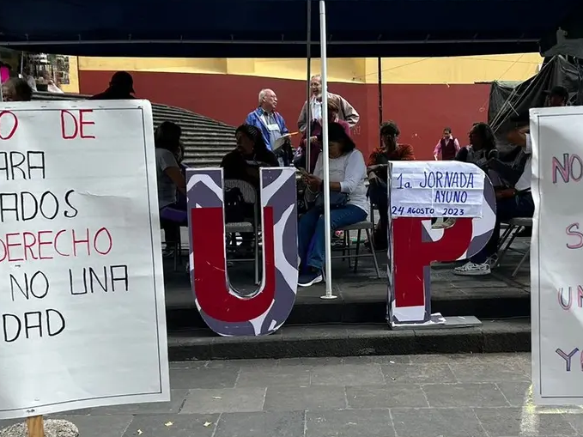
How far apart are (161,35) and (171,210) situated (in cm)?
247

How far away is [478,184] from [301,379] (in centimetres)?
196

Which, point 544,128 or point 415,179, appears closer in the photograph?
point 544,128

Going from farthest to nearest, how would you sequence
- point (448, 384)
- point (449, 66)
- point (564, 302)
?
point (449, 66), point (448, 384), point (564, 302)

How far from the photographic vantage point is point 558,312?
2.29 m

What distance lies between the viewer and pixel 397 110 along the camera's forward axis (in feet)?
61.4

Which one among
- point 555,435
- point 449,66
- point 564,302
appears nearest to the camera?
point 564,302

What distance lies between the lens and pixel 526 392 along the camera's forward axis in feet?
15.4

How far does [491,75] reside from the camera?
62.4 feet

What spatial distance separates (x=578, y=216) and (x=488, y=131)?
543cm

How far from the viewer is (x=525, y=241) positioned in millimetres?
8834

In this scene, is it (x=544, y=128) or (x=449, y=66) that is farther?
(x=449, y=66)

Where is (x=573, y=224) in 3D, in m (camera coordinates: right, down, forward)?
(0.88, 0.02, 2.29)

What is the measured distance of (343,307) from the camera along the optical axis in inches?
234

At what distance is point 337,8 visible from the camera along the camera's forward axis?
7.74 metres

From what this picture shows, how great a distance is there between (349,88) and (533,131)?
16.9 metres

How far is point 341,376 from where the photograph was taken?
511 centimetres

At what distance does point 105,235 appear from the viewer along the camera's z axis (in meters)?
2.35

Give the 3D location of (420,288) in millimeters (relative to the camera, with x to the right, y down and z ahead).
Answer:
(988, 539, 5700)

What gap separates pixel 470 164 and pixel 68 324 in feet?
12.7

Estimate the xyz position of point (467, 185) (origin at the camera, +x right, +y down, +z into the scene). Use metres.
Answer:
(1.32, -0.24, 5.55)

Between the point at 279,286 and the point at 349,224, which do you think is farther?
the point at 349,224

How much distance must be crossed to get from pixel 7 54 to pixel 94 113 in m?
17.9
